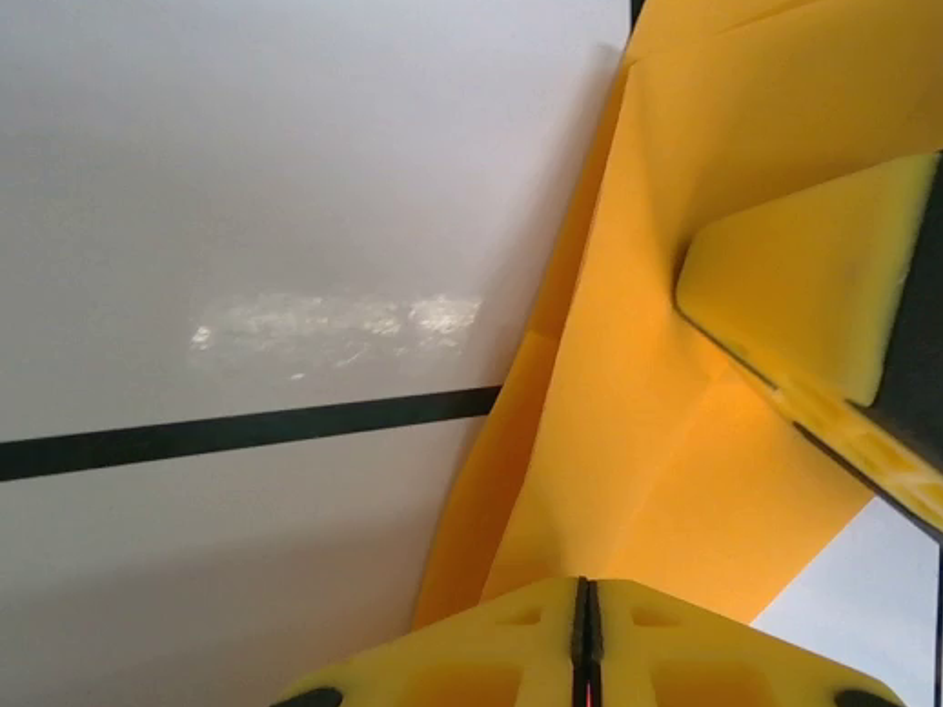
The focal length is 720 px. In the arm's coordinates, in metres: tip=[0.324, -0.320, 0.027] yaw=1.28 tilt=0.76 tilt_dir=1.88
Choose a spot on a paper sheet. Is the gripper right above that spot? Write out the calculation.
Paper sheet: pixel (638, 418)
Going straight down, the gripper lands at: (521, 574)
Gap right in the image: about 0.023 m
Gap up in the image: about 0.021 m
Image right, in the arm's axes = (cos(yaw), sin(yaw)) = (cos(1.28), sin(1.28)) = (0.287, 0.958)
Image up, in the arm's axes = (-sin(yaw), cos(yaw)) = (-0.958, 0.287)
Move = gap right * image right + gap up * image up = 0.023 * (0.287, 0.958) + 0.021 * (-0.958, 0.287) = (-0.014, 0.028) m
Goal = tip + move = (0.324, -0.320) + (-0.014, 0.028) = (0.310, -0.292) m
Length of the move = sqrt((-0.014)^2 + 0.028^2) = 0.031 m
Lined up (within 0.02 m)? 0.031 >= 0.02, so no
